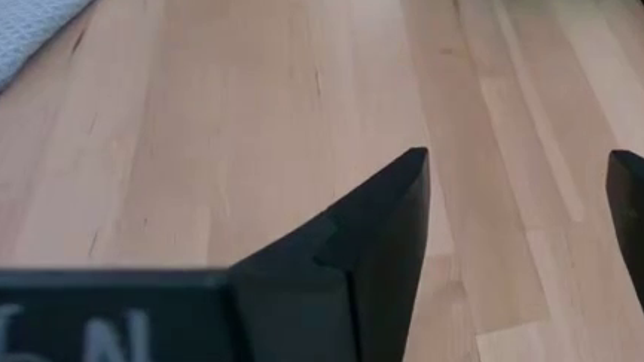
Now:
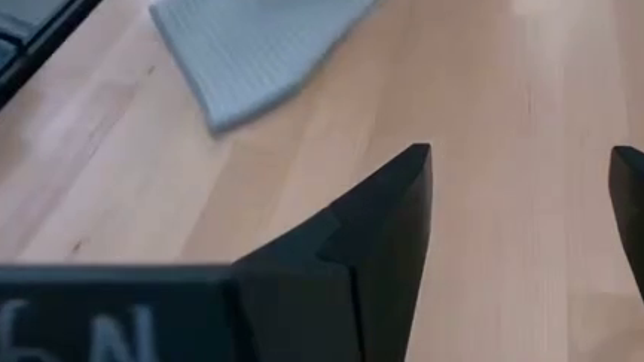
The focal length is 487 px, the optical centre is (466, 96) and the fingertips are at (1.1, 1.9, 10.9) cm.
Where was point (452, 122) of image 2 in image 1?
[234, 112]
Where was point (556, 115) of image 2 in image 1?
[348, 93]
